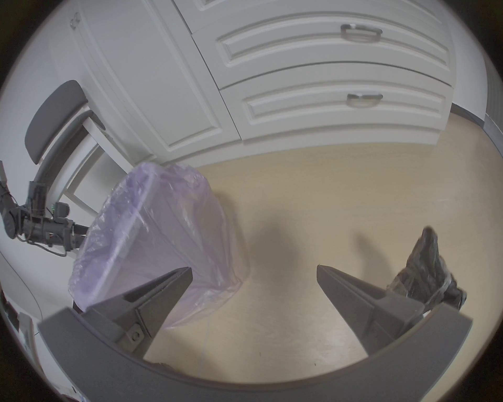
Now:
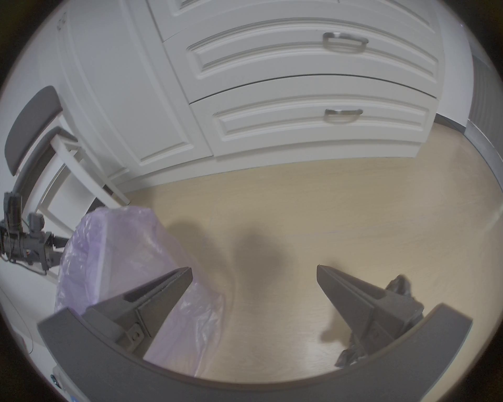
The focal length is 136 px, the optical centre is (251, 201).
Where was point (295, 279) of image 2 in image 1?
[321, 251]
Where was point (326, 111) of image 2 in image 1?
[348, 96]
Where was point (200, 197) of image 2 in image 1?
[227, 178]
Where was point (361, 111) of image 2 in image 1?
[381, 96]
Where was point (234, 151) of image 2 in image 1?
[261, 134]
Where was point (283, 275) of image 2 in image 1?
[310, 247]
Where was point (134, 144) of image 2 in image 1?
[163, 130]
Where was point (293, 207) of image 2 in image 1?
[318, 186]
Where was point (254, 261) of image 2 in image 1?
[281, 234]
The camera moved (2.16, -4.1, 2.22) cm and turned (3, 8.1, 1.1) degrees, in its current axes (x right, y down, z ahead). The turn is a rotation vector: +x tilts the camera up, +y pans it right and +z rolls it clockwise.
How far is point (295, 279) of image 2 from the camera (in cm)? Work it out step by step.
Match in image 1: (321, 251)
Lens distortion: too large to triangulate
Estimated depth ≈ 23.5 cm
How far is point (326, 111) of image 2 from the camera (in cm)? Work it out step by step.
Match in image 1: (348, 96)
Lens distortion: too large to triangulate
Estimated depth ≈ 28.5 cm
